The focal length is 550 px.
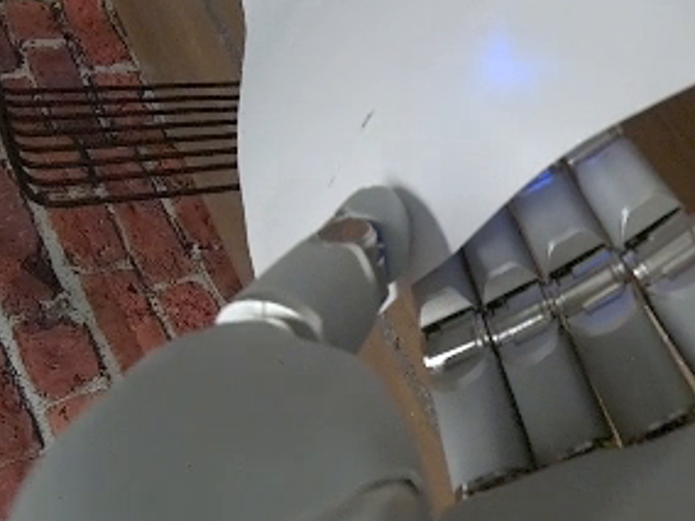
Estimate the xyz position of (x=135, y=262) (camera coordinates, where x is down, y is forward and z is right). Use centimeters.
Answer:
(0.8, 75.7, -23.8)

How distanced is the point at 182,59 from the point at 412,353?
508 millimetres

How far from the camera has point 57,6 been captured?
39.51 inches

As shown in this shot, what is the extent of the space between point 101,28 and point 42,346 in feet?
1.738

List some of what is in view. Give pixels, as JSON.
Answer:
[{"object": "paper", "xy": [544, 13]}, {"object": "file holder", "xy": [104, 123]}]

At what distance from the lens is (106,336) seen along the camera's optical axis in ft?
2.263

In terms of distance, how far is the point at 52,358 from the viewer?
0.662 m

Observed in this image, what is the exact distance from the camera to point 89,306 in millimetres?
704

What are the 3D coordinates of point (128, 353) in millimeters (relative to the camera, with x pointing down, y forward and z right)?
(98, 684, -226)

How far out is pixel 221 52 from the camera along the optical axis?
67.0 cm

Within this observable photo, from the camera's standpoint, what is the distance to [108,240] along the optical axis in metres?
0.762

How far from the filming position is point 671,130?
200 mm

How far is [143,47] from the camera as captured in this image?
91.6 centimetres

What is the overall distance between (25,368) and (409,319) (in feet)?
1.390
